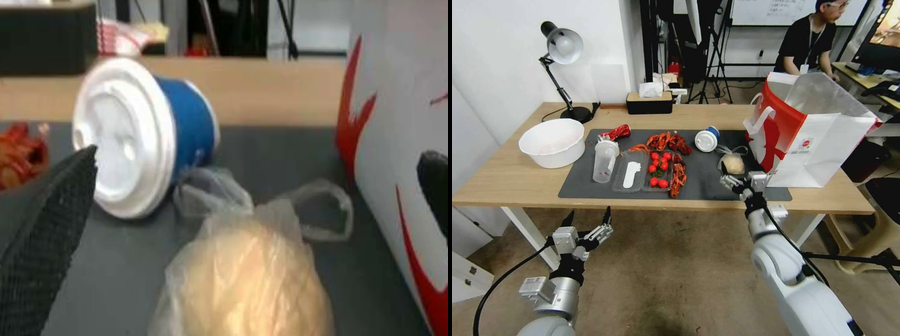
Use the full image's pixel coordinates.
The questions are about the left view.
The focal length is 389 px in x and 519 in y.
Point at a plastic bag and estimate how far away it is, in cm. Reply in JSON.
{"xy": [245, 310], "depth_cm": 17.4}
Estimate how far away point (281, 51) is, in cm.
261.8
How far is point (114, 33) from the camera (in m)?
1.123
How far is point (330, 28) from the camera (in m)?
2.656
